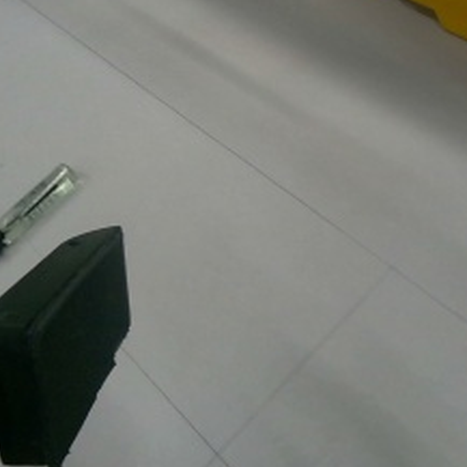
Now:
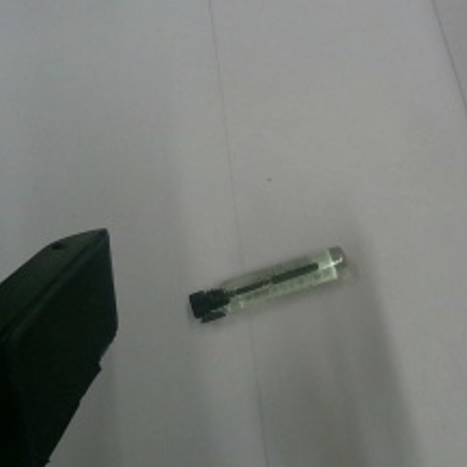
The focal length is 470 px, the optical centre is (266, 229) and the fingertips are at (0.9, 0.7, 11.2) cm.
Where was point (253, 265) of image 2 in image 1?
[6, 203]
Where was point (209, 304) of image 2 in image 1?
out of view
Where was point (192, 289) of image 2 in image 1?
out of view
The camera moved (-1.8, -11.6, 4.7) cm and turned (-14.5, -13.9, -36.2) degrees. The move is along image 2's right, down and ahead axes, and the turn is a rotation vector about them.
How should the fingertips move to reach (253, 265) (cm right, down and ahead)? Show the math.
Same point in image 1: (6, 203)
Lens distortion: small
With the camera's turn undone = (6, 203) rotated by (14.5, 13.9, 36.2) degrees = (218, -22)
Parallax in y = -22 − 265 = -287 px
Pixels from centre = -22 − 229 = -251 px
Depth = (focal length × move down − pixels from centre × move ahead) ÷ parallax = (470 × (-11.6) − (-251) × 4.7) ÷ (-287) = (-5452 − (-1179.7)) ÷ (-287) = -4272.3 ÷ (-287) = 14.9 cm
Right of the camera = (x − centre x) × depth ÷ focal length = (253 − 266) × 14.9 ÷ 470 = -0.4 cm
Down from the camera = (y − centre y) × depth ÷ focal length = (265 − 229) × 14.9 ÷ 470 = 1.1 cm
From the fingertips = (right, down, depth) − fingertips = (-0.4, 1.1, 14.9) − (0.9, 0.7, 11.2) = (-1.3, 0.4, 3.7) cm
Between the fingers? no
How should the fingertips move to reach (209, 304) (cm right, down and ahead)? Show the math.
Same point in image 1: out of view, so can't triangulate
Depth ≈ 14.8 cm
Right of the camera = (x − centre x) × depth ÷ focal length = (209 − 266) × 14.8 ÷ 470 = -1.8 cm
Down from the camera = (y − centre y) × depth ÷ focal length = (304 − 229) × 14.8 ÷ 470 = 2.4 cm
From the fingertips = (right, down, depth) − fingertips = (-1.8, 2.4, 14.8) − (0.9, 0.7, 11.2) = (-2.7, 1.7, 3.6) cm
Between the fingers? no
